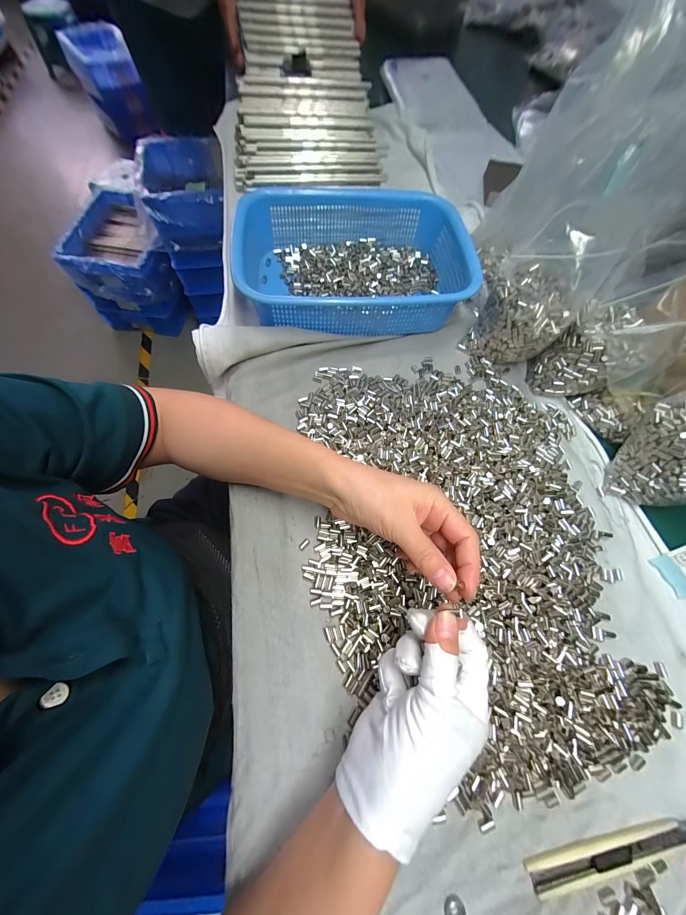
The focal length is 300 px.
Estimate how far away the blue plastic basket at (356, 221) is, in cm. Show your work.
Edge pixels: (230, 262), (479, 262)
True size ≈ 33.4 cm
Size in pixels = 479 − 230 = 249 px
Depth = focal length × true size / size in pixels = 300 × 33.4 / 249 = 40.2 cm
